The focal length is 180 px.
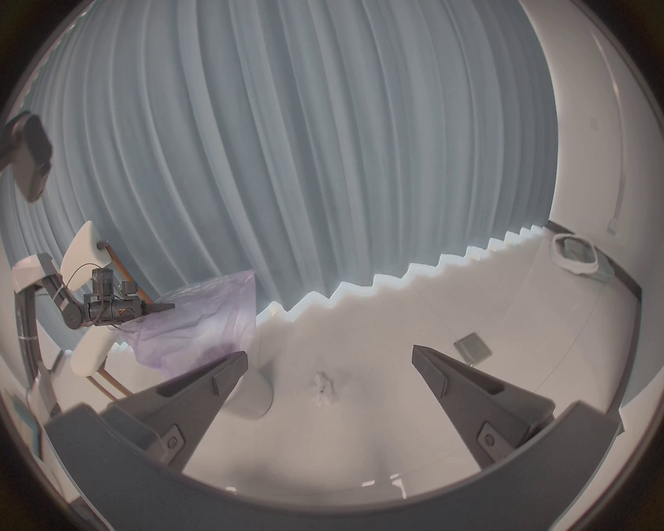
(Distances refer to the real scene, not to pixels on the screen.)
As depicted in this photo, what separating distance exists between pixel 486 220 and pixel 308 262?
2.986ft

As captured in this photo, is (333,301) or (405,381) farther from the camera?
(333,301)

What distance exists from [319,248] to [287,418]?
24.83 inches

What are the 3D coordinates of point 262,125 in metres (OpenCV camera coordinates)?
(-0.229, -0.464, 0.470)

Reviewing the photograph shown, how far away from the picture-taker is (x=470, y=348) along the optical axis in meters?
0.504

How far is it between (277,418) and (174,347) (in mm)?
402

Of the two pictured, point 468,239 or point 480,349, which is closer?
point 480,349

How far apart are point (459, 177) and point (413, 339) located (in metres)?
0.687

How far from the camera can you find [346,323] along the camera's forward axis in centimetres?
76.3

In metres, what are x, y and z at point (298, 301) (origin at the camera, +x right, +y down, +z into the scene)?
(-0.168, 0.173, 0.886)

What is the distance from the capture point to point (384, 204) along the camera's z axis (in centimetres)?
66.0

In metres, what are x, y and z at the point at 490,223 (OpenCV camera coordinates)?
(0.814, -0.226, 0.723)

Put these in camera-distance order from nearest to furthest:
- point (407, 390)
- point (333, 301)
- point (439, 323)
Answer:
point (407, 390)
point (439, 323)
point (333, 301)

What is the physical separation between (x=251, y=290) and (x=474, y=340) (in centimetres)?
76.7

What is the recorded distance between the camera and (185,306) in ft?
1.192

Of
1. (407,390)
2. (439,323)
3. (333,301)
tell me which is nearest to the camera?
(407,390)

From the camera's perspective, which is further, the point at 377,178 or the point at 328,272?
the point at 328,272

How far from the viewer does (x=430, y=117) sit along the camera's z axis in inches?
18.48

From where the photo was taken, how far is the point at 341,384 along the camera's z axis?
0.553m

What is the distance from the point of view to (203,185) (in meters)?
0.521

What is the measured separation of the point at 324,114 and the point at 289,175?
22.6cm

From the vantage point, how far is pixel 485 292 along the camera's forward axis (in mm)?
658

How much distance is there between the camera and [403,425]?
15.57 inches
